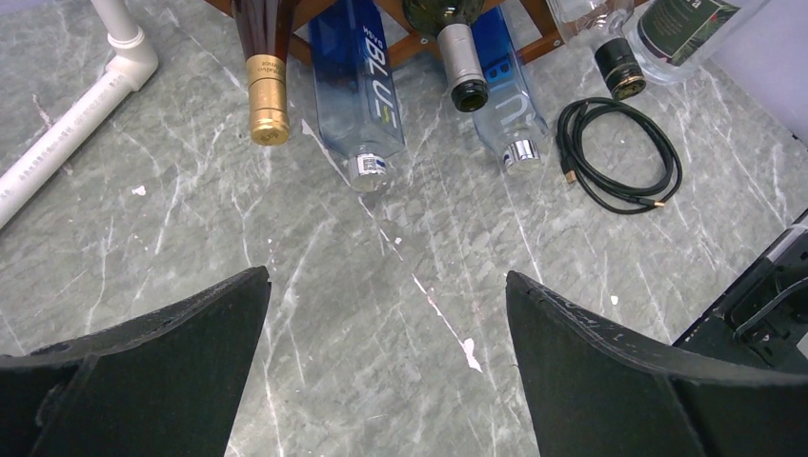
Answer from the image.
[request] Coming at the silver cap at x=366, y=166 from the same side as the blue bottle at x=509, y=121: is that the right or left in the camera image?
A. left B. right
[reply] B. right
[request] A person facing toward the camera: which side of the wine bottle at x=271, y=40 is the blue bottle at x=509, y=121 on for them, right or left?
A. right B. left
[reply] B. left
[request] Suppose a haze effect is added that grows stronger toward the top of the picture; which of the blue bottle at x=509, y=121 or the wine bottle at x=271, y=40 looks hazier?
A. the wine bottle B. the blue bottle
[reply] A. the wine bottle
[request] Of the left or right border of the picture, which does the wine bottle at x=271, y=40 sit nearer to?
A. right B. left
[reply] B. left
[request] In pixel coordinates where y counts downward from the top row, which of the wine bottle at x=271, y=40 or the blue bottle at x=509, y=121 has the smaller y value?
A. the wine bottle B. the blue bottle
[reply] A. the wine bottle
